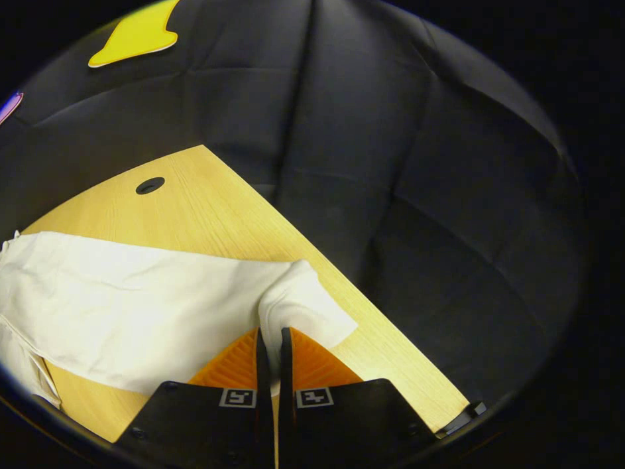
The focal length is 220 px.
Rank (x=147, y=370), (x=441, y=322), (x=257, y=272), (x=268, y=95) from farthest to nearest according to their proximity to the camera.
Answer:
(x=441, y=322) > (x=268, y=95) > (x=257, y=272) > (x=147, y=370)

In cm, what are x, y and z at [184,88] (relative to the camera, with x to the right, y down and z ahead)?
(-23.6, -34.8, 27.8)

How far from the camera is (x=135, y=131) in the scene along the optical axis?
27.1cm

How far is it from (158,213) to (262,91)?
39.8 centimetres

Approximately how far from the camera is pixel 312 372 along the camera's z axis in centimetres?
8.3

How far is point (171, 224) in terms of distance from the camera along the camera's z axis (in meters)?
0.22

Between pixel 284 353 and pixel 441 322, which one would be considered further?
pixel 441 322

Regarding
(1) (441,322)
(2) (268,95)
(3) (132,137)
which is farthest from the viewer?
(1) (441,322)

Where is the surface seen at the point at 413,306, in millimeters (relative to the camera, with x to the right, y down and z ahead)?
(293, 222, 526)

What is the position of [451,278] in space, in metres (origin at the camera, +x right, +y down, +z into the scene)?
(0.336, 0.109, 0.420)

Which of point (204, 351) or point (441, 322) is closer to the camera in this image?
point (204, 351)

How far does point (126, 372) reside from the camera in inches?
3.13

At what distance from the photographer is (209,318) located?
139 millimetres

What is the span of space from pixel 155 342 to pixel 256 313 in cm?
8.8

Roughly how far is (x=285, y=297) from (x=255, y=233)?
0.315ft

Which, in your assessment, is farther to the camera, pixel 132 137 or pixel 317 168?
pixel 317 168

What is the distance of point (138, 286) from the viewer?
142 mm

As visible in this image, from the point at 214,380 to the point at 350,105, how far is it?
512 mm

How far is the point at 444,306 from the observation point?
0.45 metres

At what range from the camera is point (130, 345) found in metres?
0.10

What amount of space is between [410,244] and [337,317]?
0.40 meters

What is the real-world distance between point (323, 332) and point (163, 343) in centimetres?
12.5

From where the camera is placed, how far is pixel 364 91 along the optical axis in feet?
1.14
